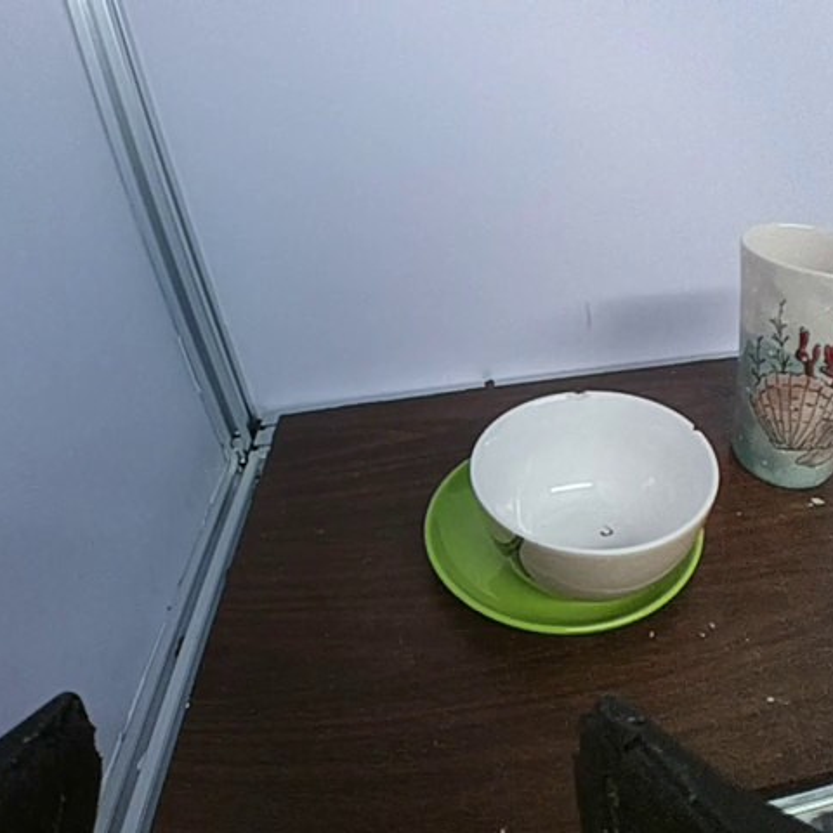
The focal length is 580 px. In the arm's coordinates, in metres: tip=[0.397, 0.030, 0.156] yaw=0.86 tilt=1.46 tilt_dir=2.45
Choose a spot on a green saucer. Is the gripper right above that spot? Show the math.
Green saucer: pixel (464, 554)
Spot straight below the gripper: below the picture
Gap right in the picture ≈ 0.040 m
Gap up in the picture ≈ 0.169 m
Picture right, in the arm's axes = (cos(yaw), sin(yaw)) = (cos(0.86), sin(0.86)) = (0.652, 0.758)
Picture up, in the arm's axes = (-sin(yaw), cos(yaw)) = (-0.758, 0.652)
Move = gap right * picture right + gap up * picture up = 0.040 * (0.652, 0.758) + 0.169 * (-0.758, 0.652) = (-0.102, 0.141) m
New position = tip + move = (0.397, 0.030) + (-0.102, 0.141) = (0.295, 0.171) m
Length of the move = sqrt((-0.102)^2 + 0.141^2) = 0.174 m
Lined up (within 0.02 m)? 0.174 >= 0.02, so no
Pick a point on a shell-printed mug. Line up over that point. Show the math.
Shell-printed mug: pixel (804, 368)
Spot straight below the gripper: below the picture
Gap right in the picture ≈ 0.238 m
Gap up in the picture ≈ 0.167 m
Picture right, in the arm's axes = (cos(yaw), sin(yaw)) = (cos(0.86), sin(0.86)) = (0.652, 0.758)
Picture up, in the arm's axes = (-sin(yaw), cos(yaw)) = (-0.758, 0.652)
Move = gap right * picture right + gap up * picture up = 0.238 * (0.652, 0.758) + 0.167 * (-0.758, 0.652) = (0.029, 0.289) m
New position = tip + move = (0.397, 0.030) + (0.029, 0.289) = (0.426, 0.319) m
Length of the move = sqrt(0.029^2 + 0.289^2) = 0.290 m
Lined up to begin with (within 0.02 m)? 0.290 >= 0.02, so no
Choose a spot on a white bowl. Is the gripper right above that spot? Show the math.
White bowl: pixel (596, 485)
Spot straight below the gripper: below the picture
Gap right in the picture ≈ 0.119 m
Gap up in the picture ≈ 0.184 m
Picture right, in the arm's axes = (cos(yaw), sin(yaw)) = (cos(0.86), sin(0.86)) = (0.652, 0.758)
Picture up, in the arm's axes = (-sin(yaw), cos(yaw)) = (-0.758, 0.652)
Move = gap right * picture right + gap up * picture up = 0.119 * (0.652, 0.758) + 0.184 * (-0.758, 0.652) = (-0.062, 0.210) m
New position = tip + move = (0.397, 0.030) + (-0.062, 0.210) = (0.335, 0.240) m
Length of the move = sqrt((-0.062)^2 + 0.210^2) = 0.219 m
Lined up (within 0.02 m)? 0.219 >= 0.02, so no
